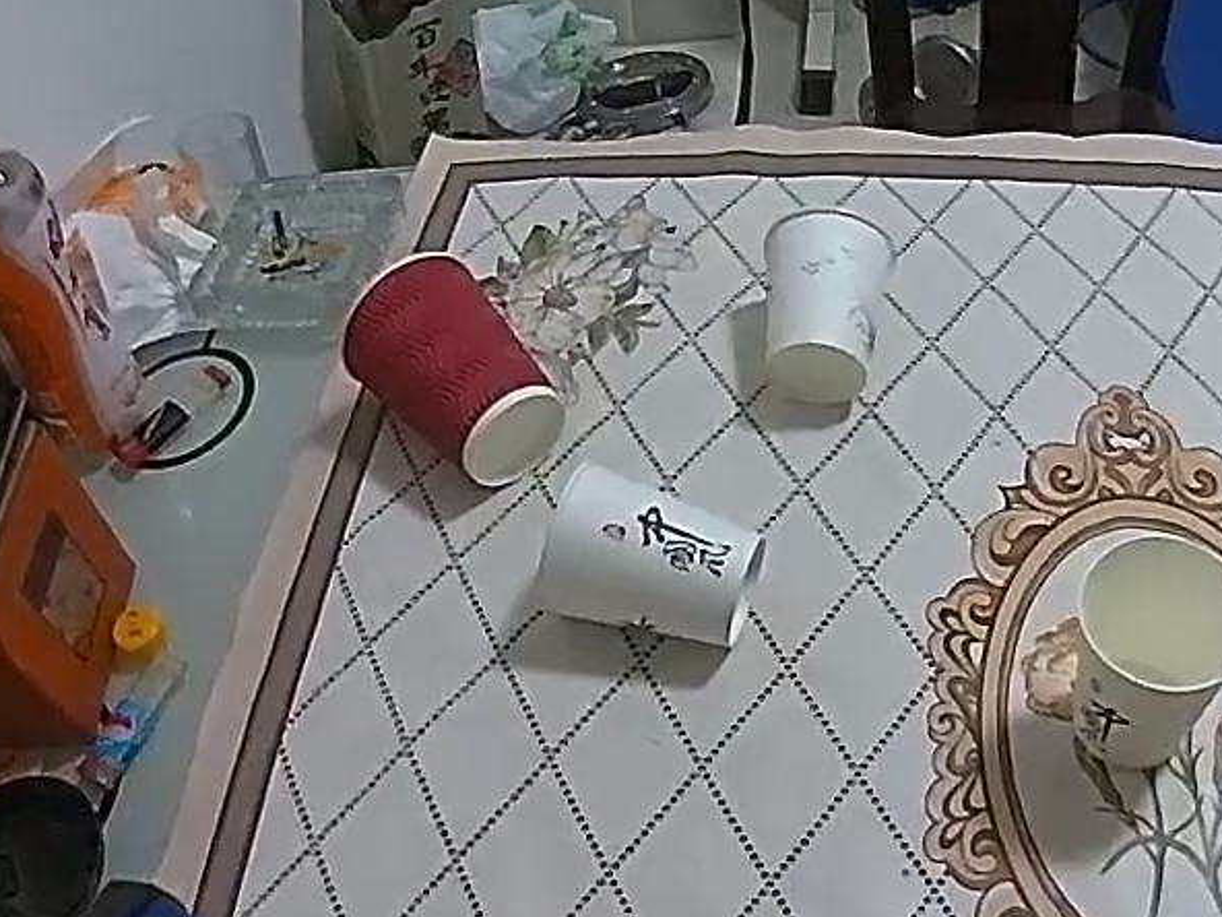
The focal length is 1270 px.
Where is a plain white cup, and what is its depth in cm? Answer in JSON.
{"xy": [1171, 614], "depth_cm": 47.9}
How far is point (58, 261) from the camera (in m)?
0.62
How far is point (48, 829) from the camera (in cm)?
53.9
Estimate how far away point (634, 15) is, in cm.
147.8
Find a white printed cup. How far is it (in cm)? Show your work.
Position in the image: (630, 558)
Endpoints: (547, 530), (749, 583)
Span in pixels = √((749 - 547)² + (583 - 530)²) = 209 px
True span ≈ 9.1 cm
Distance = focal length · true span / span in pixels = 1270 · 9.1 / 209 = 55.3 cm
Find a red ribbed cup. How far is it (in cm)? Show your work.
Position in the image: (436, 354)
Endpoints: (372, 284), (545, 458)
Span in pixels = √((545 - 372)² + (458 - 284)²) = 245 px
True span ≈ 12.9 cm
Distance = focal length · true span / span in pixels = 1270 · 12.9 / 245 = 66.9 cm
